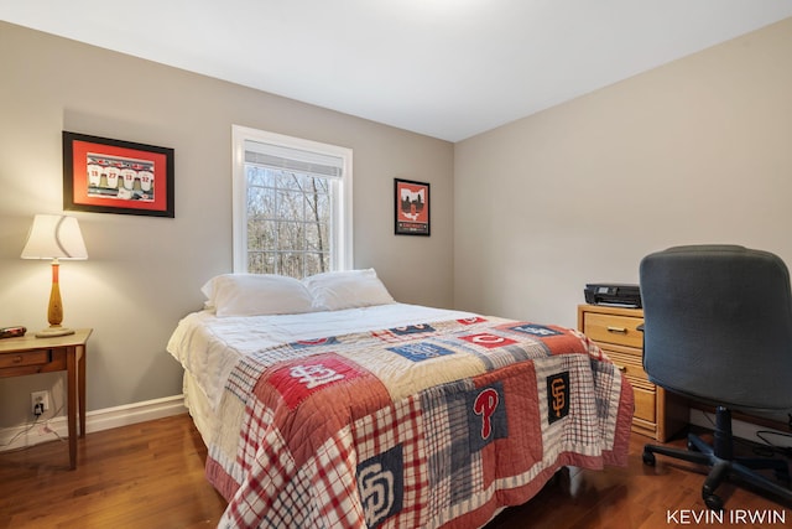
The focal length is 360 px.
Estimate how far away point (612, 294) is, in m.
2.393
